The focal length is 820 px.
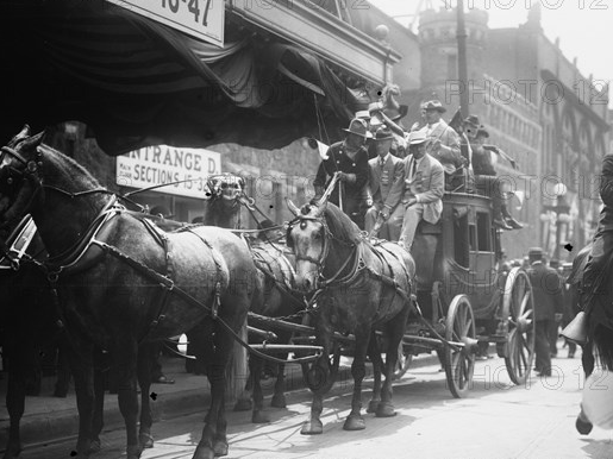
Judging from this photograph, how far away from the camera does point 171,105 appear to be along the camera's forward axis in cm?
961

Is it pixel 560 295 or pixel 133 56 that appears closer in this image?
pixel 133 56

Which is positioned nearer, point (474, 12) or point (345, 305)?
point (345, 305)

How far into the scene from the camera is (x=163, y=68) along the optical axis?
854cm

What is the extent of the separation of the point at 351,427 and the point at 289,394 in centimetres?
300

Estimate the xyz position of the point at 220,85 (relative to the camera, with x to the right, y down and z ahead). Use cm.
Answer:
(-87, -147, 843)

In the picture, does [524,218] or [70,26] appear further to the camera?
[524,218]

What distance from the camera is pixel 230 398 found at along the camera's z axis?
7.15 metres

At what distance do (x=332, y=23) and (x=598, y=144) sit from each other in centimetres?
5790

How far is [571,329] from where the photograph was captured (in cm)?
737

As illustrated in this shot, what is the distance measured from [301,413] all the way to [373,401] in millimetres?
836

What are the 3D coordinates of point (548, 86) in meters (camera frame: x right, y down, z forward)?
(14.98, -8.89, 50.81)

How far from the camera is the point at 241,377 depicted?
23.7 feet

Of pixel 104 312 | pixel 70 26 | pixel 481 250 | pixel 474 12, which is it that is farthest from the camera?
pixel 474 12

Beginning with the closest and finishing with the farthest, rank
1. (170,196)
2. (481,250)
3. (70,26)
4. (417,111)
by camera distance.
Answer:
(70,26) → (481,250) → (170,196) → (417,111)

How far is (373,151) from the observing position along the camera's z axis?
35.1 feet

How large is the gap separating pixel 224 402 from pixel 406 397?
417 centimetres

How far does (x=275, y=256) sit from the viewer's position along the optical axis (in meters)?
9.28

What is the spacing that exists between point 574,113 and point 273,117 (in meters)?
50.1

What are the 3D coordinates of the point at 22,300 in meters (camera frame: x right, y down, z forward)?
(-2.21, 0.55, 6.44)

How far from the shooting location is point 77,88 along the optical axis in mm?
8874

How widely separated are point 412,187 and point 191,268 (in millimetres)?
4666

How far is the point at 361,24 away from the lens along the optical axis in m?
13.9
